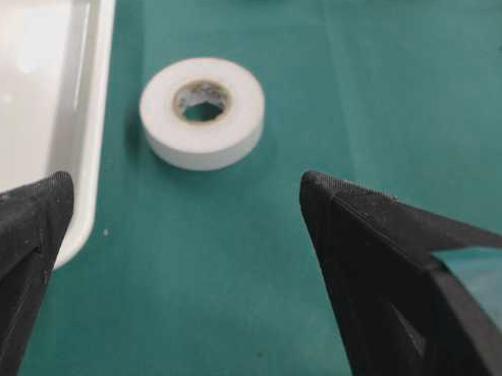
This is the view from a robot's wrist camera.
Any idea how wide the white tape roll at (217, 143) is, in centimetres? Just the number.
7.3
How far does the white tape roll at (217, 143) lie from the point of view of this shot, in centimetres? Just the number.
37.6
